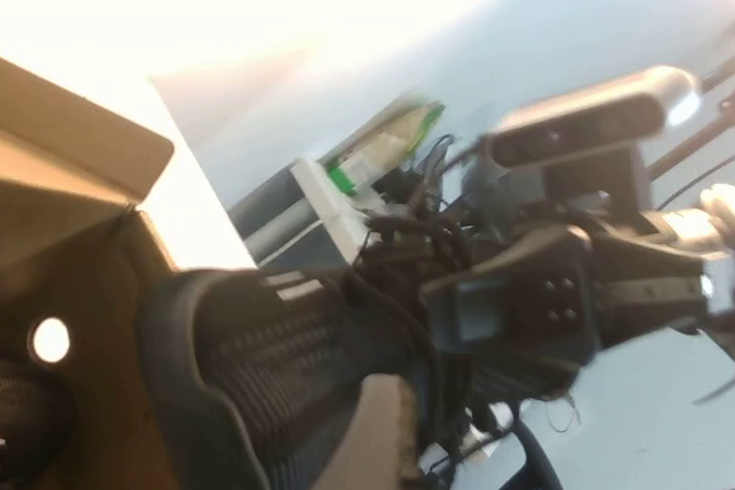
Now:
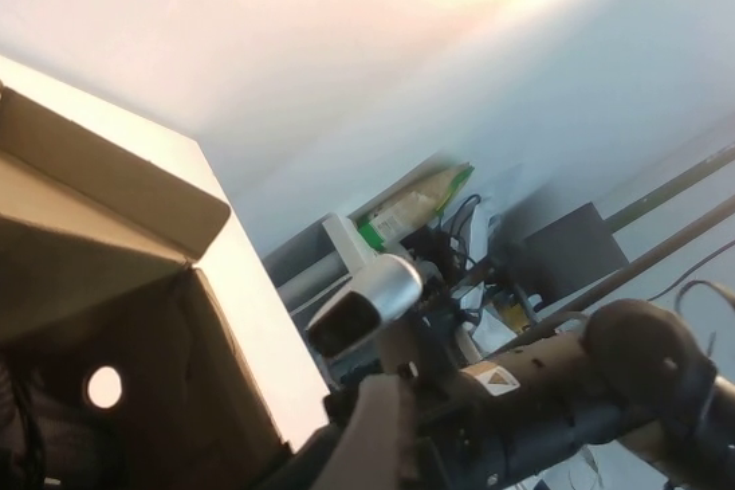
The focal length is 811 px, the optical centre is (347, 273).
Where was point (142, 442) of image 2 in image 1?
[93, 396]
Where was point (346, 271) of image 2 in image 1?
[316, 218]
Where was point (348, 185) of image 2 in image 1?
[315, 128]
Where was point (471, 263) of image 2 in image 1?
[444, 205]
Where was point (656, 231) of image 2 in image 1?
hidden
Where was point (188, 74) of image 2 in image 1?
[136, 10]
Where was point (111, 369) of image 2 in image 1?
[57, 321]
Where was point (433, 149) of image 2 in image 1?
[402, 88]
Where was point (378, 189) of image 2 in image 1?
[347, 131]
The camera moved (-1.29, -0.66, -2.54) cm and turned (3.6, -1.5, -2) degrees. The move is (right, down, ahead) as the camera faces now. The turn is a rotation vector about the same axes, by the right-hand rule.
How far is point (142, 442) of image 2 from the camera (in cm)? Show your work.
Match in image 1: (93, 396)
Lens distortion: small
Without the rotation = (93, 396) rotated by (-3.6, 1.5, 2) degrees = (108, 439)
Parallax in x = 108 − 142 = -34 px
Pixels from centre = 108 − 347 = -239 px
Depth = (focal length × move right − pixels from centre × move ahead) ÷ parallax = (811 × (-1.29) − (-239) × (-2.54)) ÷ (-34) = (-1046.19 − 607.06) ÷ (-34) = -1653.25 ÷ (-34) = 48.6 cm
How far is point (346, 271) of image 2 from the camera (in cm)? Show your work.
Match in image 1: (316, 218)
Lens distortion: small
Without the rotation = (316, 218) rotated by (-3.6, 1.5, 2) degrees = (338, 268)
Parallax in x = 338 − 346 = -8 px, too small to triangulate
Depth by eye ≈ 151.2 cm
